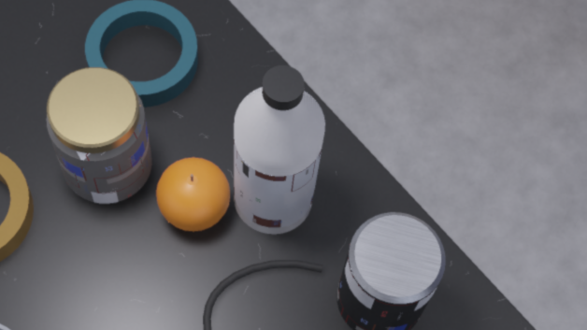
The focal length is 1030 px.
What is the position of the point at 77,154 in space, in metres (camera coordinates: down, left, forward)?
(-0.008, 0.173, 0.822)

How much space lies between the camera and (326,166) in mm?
934

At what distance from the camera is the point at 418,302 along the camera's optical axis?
779 mm

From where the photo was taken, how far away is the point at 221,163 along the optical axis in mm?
930

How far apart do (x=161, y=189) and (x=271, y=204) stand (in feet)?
0.317

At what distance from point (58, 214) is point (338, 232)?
246mm

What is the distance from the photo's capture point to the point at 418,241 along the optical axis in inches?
31.06

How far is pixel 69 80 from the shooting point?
2.723 feet

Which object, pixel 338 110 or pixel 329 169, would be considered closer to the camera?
pixel 329 169

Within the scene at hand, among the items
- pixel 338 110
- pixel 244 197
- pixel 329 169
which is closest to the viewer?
pixel 244 197

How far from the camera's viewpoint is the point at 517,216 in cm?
191.0

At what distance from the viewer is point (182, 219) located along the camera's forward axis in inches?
33.88

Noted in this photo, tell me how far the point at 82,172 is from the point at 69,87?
0.233ft

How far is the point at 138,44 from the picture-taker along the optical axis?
0.978 meters

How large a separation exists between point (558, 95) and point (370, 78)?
0.369m

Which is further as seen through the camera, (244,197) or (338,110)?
(338,110)

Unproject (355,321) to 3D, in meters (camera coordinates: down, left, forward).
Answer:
(0.128, -0.051, 0.843)
